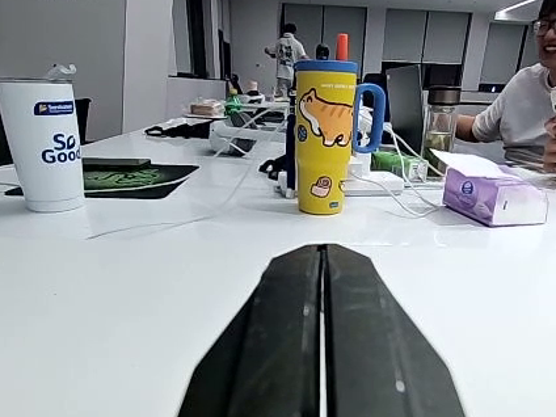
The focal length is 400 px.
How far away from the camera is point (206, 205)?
0.599m

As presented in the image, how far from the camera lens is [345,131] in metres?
0.539

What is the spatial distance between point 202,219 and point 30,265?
0.197 metres

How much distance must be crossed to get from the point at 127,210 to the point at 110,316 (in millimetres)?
287

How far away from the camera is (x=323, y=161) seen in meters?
0.545

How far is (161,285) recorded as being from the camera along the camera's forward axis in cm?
35.1

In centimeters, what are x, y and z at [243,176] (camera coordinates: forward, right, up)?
(80.4, -6.8, 6.3)

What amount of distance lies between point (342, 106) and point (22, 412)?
1.471 feet

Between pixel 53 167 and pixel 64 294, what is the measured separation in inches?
10.41

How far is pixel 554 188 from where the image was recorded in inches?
29.99

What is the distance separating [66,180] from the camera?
559mm

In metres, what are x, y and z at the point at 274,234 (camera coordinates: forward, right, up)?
(0.480, -0.003, -0.031)

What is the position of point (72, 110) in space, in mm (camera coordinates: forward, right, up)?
(557, -266, 126)

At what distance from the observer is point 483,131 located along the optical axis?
126.3 cm

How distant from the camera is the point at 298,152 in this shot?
56.4 cm

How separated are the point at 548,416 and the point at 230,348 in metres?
0.228

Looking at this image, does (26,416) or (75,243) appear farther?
(75,243)

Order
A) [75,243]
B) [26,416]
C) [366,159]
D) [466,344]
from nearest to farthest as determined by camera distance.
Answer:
[26,416]
[466,344]
[75,243]
[366,159]

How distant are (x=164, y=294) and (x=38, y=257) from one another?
0.512ft

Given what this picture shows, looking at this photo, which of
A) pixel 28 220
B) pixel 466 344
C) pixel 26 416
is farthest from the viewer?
pixel 28 220

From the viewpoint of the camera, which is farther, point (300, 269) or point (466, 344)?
point (466, 344)

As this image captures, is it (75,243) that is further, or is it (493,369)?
(75,243)

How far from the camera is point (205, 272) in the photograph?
37.8 centimetres
